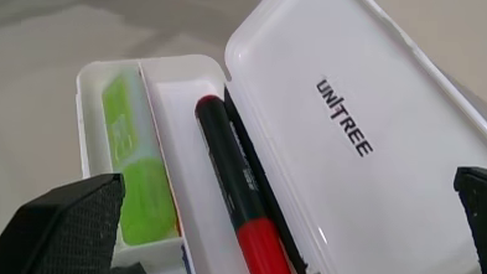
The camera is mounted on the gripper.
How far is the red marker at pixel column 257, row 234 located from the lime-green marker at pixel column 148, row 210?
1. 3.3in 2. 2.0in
2. 2.0in
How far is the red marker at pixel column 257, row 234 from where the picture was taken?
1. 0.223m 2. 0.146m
1. 0.223m
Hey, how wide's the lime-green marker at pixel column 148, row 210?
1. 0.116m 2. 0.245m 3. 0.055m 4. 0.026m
4. 0.026m
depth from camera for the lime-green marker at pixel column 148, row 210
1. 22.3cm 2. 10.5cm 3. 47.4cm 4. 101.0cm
1. 22.3cm
